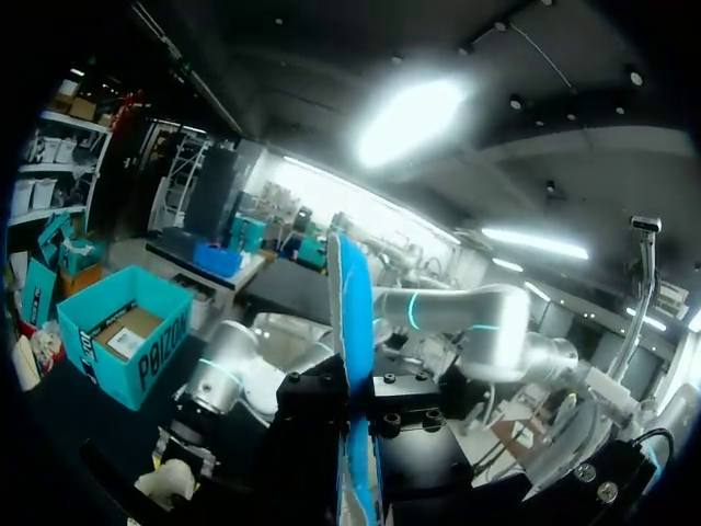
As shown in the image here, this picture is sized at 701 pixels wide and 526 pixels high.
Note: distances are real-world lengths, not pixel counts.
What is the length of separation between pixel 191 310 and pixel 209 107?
5255 millimetres

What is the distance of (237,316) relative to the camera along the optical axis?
1254 millimetres

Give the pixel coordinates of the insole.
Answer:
(351,318)

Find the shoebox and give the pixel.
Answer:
(115,341)

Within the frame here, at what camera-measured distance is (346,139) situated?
4252mm

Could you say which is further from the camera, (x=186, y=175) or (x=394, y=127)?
(x=186, y=175)

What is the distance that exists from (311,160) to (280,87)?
2410 mm

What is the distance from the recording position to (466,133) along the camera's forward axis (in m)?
2.421

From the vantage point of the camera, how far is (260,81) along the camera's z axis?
2782 mm

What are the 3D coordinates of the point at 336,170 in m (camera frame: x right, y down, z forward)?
(-0.506, -2.455, 5.336)

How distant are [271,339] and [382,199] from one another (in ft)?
17.077

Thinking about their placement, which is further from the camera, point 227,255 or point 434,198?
point 434,198

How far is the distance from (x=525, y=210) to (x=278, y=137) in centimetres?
590.9

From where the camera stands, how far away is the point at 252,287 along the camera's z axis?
1.284 meters

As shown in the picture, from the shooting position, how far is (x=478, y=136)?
7.711 ft

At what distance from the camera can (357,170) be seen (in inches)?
212.62

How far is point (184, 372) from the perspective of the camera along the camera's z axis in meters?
0.470

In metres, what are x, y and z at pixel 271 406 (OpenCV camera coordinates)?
(-0.168, 0.265, 0.374)

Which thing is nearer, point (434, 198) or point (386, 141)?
point (386, 141)
